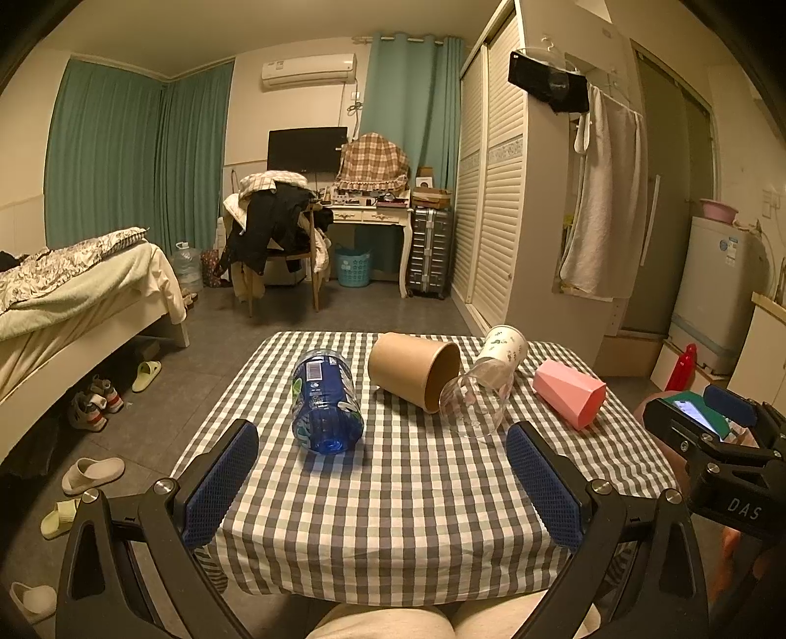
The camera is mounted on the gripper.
[request] how wide the brown paper cup at [410, 367] is (m)? Format: JSON
[reply] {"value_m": 0.072}
[request] How long does the brown paper cup at [410, 367] measure from end to end (m)? Format: JSON
[reply] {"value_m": 0.102}
